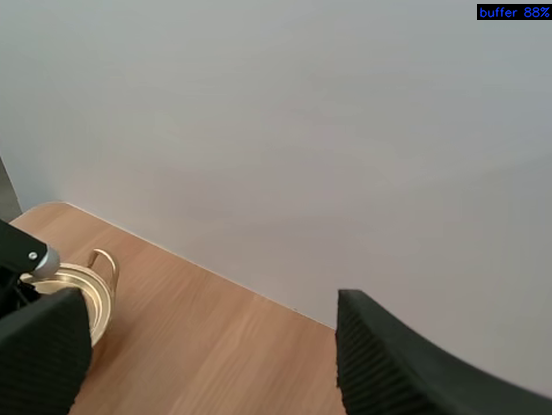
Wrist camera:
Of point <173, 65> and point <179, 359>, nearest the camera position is point <173, 65>.
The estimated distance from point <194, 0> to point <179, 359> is 16.3 inches.
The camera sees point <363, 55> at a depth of 14.8 inches.
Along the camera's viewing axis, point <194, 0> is 16.5 inches out.
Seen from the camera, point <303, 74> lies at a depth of 16.3 inches.
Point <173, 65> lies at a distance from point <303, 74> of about 6.2 inches.
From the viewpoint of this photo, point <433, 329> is 20.7 inches away.
